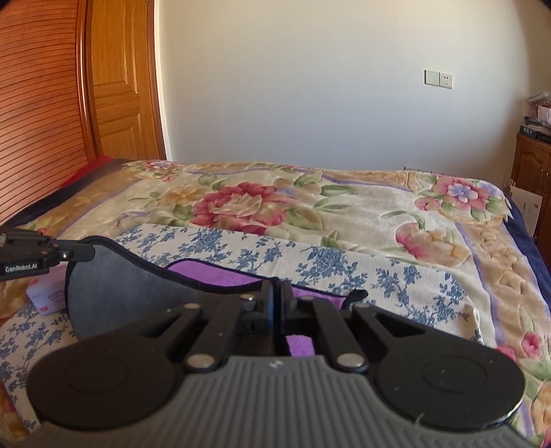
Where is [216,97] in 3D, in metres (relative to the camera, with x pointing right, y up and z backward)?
(-0.407, 0.876, -1.550)

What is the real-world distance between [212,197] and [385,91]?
114.5 centimetres

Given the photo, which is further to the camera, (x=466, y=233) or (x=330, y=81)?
(x=330, y=81)

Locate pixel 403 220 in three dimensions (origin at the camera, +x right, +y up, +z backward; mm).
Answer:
(281, 11, -517)

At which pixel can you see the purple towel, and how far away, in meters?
(214, 272), 0.373 meters

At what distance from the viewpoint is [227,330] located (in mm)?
70

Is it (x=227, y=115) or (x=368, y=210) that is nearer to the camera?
(x=368, y=210)

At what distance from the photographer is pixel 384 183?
0.676 meters

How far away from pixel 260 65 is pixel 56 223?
1388 mm

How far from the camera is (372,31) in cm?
103.6

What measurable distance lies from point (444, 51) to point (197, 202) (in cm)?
147.6

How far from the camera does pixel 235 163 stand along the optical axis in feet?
2.970

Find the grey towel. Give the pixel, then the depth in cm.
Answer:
(114,286), 20.1 cm

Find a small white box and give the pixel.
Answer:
(48, 296)

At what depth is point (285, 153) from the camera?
1586mm

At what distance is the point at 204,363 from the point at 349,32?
5.175ft

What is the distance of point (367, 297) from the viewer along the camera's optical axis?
1.034 feet

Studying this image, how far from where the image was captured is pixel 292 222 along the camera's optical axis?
556mm

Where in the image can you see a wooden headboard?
(37, 114)

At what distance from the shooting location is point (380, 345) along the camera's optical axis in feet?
0.203

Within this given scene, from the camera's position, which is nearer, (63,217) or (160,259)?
(160,259)
